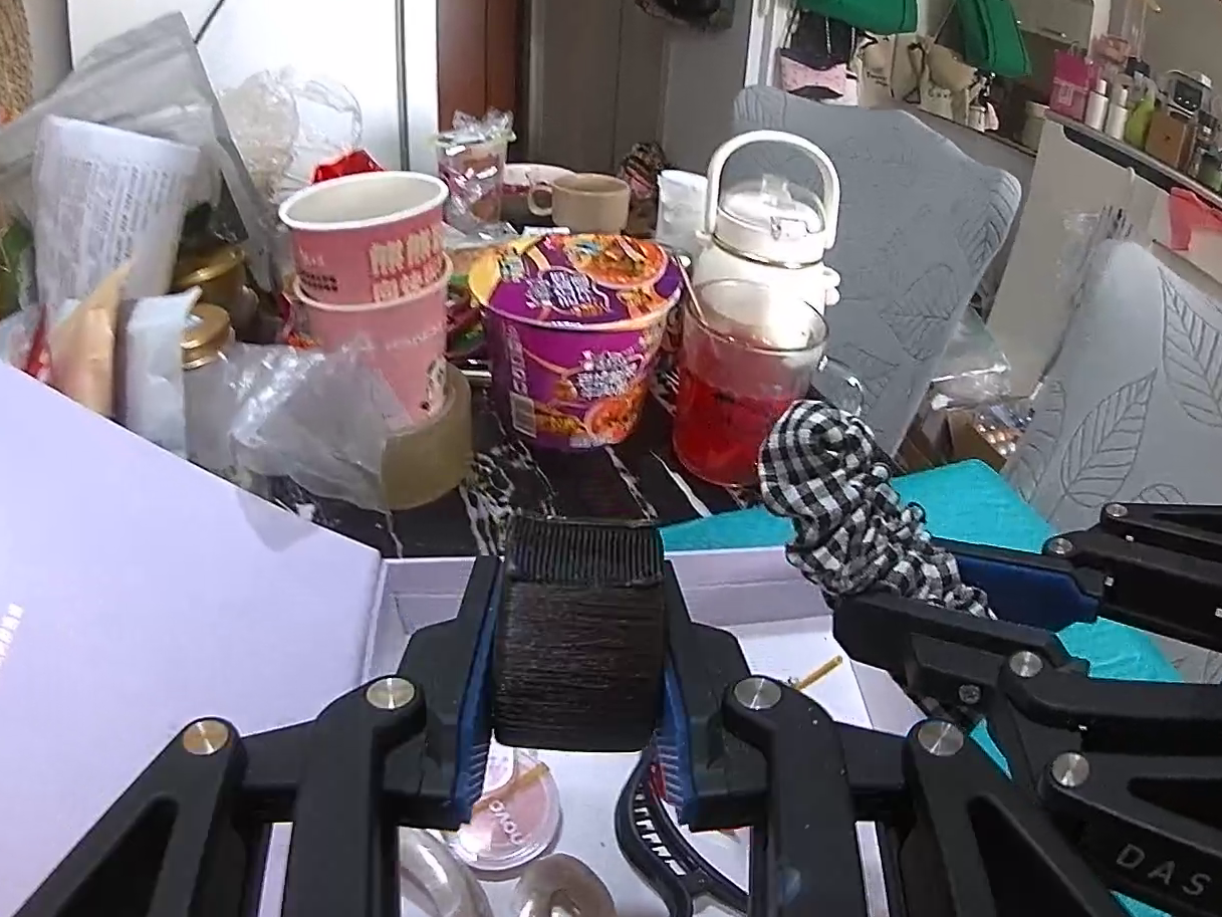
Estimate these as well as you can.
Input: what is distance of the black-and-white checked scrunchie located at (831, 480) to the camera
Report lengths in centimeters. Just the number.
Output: 13.1
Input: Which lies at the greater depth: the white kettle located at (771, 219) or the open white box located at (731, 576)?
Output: white kettle
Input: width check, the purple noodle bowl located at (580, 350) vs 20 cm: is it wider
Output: No
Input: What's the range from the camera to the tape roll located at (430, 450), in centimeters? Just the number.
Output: 35.5
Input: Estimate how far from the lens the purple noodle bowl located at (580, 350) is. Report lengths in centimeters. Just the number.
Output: 35.0
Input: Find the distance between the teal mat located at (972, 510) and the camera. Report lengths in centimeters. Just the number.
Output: 33.7
